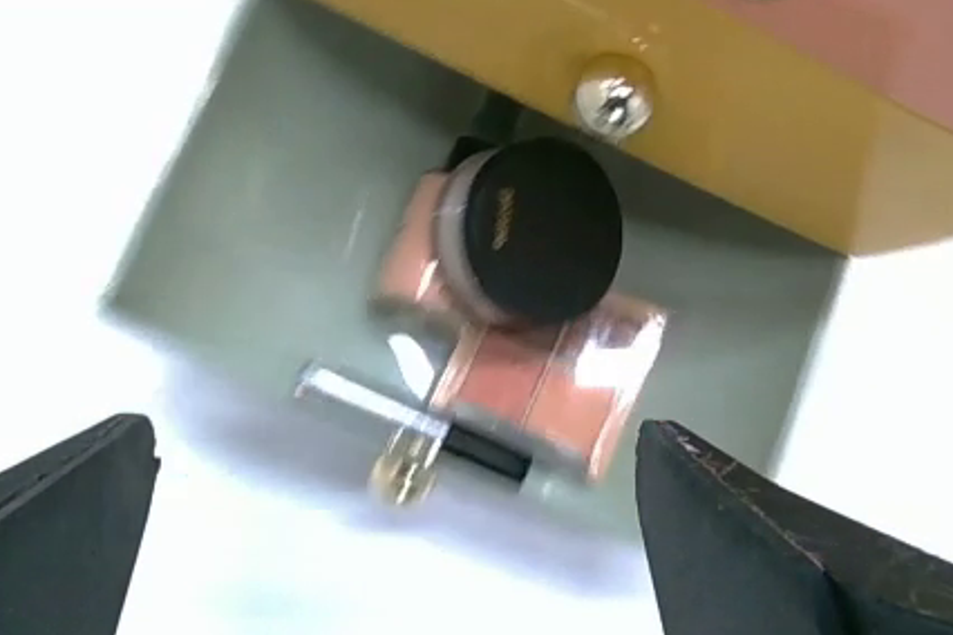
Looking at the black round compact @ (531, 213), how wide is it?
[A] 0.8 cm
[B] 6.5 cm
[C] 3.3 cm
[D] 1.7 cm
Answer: [B]
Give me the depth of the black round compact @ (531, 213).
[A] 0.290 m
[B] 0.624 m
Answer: [A]
